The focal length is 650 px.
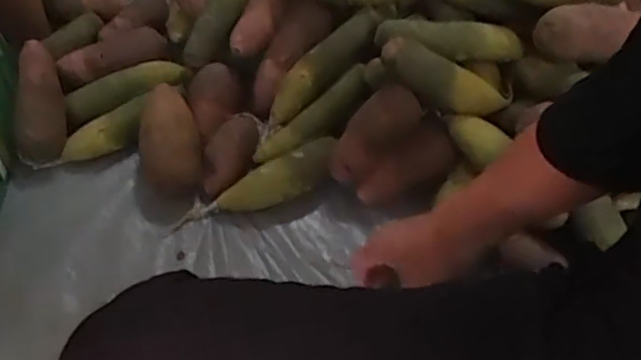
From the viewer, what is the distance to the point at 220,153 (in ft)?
2.957

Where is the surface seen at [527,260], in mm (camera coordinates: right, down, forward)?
(235, 92, 758)

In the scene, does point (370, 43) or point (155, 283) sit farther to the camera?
point (370, 43)

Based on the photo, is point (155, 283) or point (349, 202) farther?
point (349, 202)

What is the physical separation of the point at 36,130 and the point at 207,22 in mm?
290

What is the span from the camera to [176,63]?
0.982 meters

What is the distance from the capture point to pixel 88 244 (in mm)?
854

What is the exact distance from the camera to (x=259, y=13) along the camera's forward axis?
3.165 feet

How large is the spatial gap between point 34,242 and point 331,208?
0.398 m

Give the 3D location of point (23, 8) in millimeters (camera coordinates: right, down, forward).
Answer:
(-447, -259, 952)

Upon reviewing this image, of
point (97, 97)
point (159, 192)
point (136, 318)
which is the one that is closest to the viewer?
point (136, 318)

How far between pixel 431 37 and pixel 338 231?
29.2 cm

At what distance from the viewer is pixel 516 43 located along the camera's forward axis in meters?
0.919

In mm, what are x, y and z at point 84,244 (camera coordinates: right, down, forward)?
(-315, 86, 852)

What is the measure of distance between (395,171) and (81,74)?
0.502 m

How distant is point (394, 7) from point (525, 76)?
210 millimetres

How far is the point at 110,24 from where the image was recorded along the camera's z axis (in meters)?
1.025

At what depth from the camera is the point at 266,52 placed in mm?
986

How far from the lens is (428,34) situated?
89.3 centimetres

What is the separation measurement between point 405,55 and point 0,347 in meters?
0.638

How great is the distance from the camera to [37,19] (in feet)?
3.210

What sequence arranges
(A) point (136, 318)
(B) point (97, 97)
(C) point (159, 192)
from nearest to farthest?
(A) point (136, 318) → (C) point (159, 192) → (B) point (97, 97)
